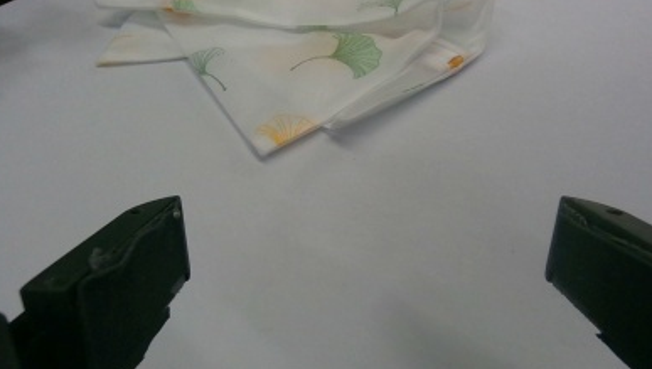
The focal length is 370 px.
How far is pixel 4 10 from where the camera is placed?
414 millimetres

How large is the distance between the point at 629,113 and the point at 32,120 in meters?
0.392

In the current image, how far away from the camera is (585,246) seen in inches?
2.93

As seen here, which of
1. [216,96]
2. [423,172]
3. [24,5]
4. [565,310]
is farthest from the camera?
[24,5]

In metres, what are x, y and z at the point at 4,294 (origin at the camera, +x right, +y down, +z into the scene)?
(-0.157, 0.054, 0.182)

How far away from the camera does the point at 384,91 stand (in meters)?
0.222

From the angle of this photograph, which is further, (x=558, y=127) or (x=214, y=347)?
(x=558, y=127)

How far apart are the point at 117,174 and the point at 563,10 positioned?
1.056 feet

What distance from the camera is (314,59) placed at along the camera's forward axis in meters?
0.257

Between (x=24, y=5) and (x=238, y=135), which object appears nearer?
(x=238, y=135)

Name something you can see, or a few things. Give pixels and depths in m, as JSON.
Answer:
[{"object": "cloth", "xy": [315, 61], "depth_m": 0.255}]

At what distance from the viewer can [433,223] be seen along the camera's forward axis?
6.62 inches

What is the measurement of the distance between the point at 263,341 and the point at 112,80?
0.839 feet

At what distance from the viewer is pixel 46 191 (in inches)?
8.88

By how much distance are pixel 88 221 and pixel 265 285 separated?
4.50 inches

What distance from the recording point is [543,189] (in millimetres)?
170

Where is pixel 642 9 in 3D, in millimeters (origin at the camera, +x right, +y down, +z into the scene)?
(218, -120, 246)

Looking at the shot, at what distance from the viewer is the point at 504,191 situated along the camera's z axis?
17.3 cm
